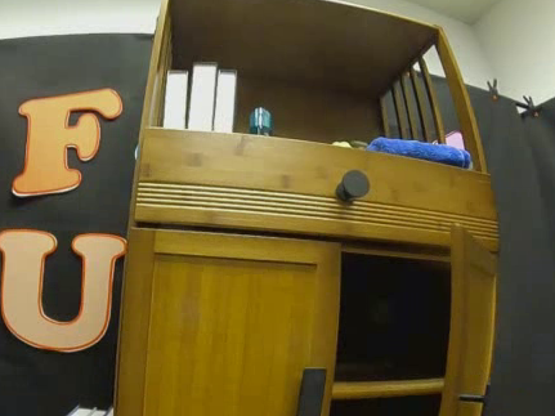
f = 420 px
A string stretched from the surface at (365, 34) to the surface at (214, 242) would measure 0.68 m.
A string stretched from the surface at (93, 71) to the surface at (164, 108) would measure 0.52 m.
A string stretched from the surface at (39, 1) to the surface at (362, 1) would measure 1.66 m.
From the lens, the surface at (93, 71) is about 0.99 m away.
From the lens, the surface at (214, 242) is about 0.51 m away.
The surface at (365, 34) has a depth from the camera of 0.86 m.
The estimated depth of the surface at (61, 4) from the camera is 1.55 m.
